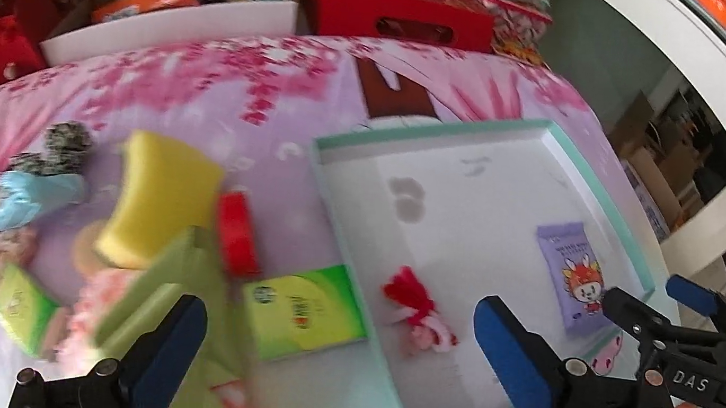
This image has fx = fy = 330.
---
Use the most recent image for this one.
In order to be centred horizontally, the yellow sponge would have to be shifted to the right.
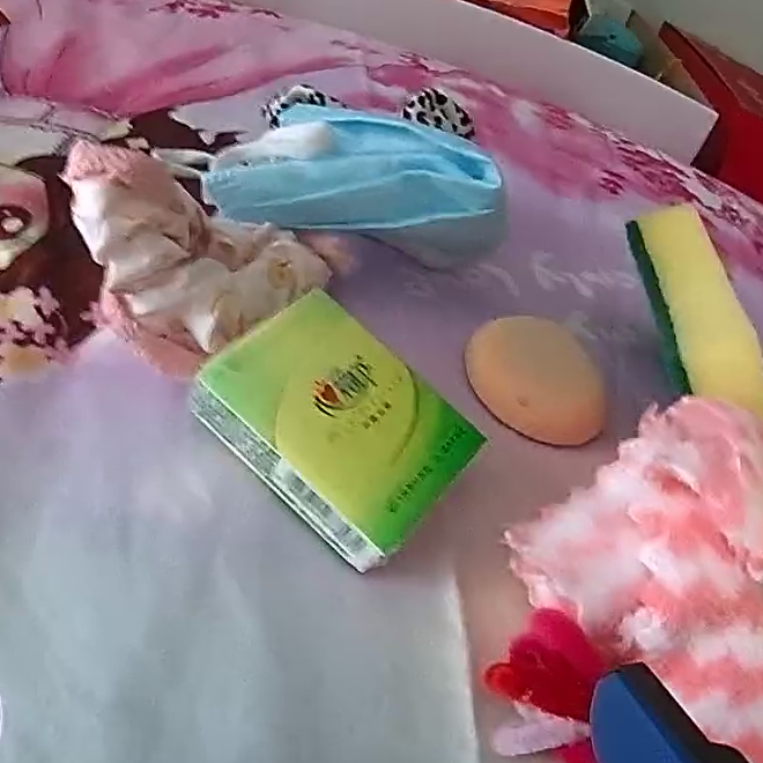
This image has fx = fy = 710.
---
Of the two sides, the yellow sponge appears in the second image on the right.
